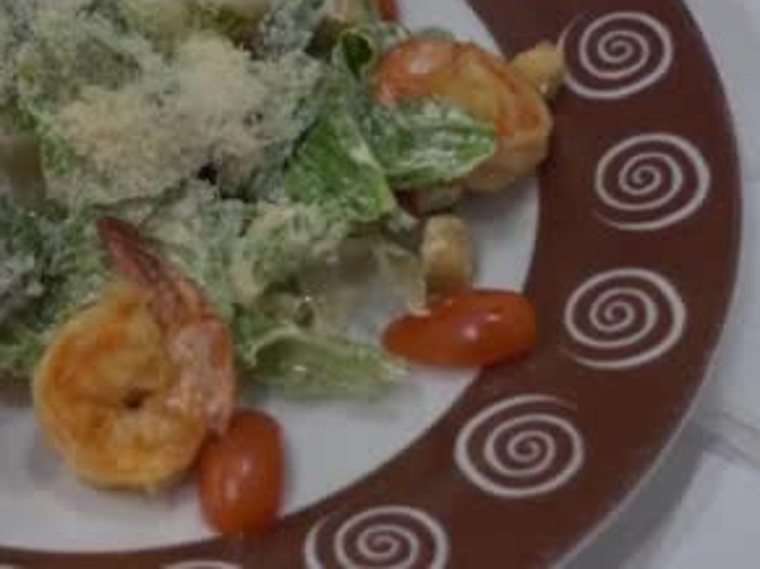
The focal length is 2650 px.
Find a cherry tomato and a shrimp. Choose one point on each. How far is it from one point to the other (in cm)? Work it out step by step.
Cherry tomato: at (466, 330), depth: about 59.6 cm
Shrimp: at (137, 374), depth: about 58.7 cm
Offset across the image: about 7.4 cm
Depth offset = 59.6 - 58.7 = 0.9 cm
Straight-line distance = sqrt(offset across the image^2 + depth offset^2) = sqrt(7.4^2 + 0.9^2) = 7.5 cm
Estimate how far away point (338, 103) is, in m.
0.63
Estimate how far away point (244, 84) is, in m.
0.63
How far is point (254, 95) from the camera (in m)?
0.63
